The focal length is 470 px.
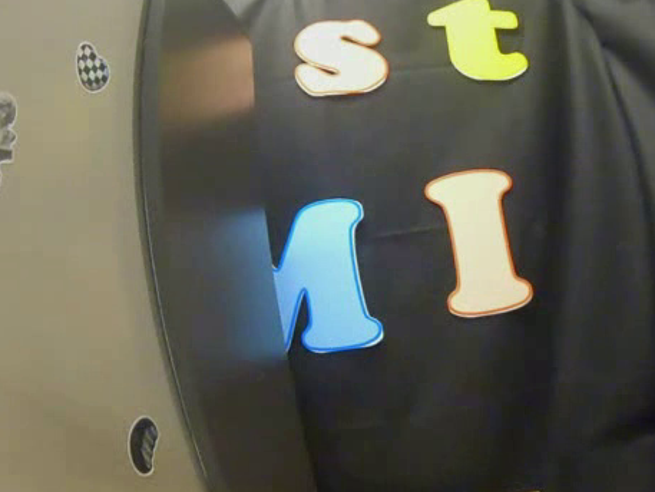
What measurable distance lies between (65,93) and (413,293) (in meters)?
0.698

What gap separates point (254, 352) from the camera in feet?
1.692

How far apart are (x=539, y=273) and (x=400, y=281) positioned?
0.273 meters

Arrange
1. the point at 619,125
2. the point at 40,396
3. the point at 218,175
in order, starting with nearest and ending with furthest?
the point at 40,396, the point at 218,175, the point at 619,125

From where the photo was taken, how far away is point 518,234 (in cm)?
82.6

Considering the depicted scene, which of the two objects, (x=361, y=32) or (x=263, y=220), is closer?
(x=263, y=220)

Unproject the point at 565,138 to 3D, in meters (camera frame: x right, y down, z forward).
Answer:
(0.475, -0.277, 0.839)

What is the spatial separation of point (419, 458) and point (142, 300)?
70.0cm

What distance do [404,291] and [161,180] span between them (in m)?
0.574

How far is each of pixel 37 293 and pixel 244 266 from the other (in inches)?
12.55

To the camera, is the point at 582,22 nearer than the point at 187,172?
No

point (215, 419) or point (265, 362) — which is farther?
point (265, 362)

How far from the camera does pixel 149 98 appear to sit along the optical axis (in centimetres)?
35.8

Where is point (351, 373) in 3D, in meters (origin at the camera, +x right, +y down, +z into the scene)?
(0.043, 0.267, 0.815)

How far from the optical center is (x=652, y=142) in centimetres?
69.3

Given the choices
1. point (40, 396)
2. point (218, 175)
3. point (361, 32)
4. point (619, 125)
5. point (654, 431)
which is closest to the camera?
point (40, 396)

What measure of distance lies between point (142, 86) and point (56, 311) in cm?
23.0

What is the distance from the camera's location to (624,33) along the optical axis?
0.736m

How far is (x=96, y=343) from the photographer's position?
268 millimetres

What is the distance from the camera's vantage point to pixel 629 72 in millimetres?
738

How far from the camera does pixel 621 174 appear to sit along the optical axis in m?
0.761

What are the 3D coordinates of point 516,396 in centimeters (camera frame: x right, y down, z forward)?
(36.7, 32.4, 78.4)

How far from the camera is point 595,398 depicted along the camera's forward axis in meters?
0.728
